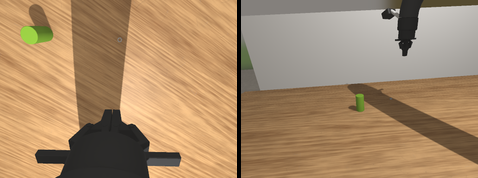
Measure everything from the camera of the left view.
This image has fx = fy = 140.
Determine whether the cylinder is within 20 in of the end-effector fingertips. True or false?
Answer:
True
